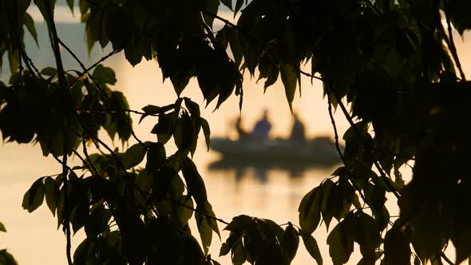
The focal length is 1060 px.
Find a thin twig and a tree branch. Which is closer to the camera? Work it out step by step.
Thin twig: pixel (114, 111), depth: about 201.6 cm
Tree branch: pixel (453, 46), depth: about 170.3 cm
Depths: 170.3 < 201.6
Answer: tree branch
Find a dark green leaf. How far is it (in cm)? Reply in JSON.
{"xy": [194, 181], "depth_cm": 189.7}
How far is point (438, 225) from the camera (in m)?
1.32
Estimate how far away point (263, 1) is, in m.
1.77
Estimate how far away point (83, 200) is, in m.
1.85
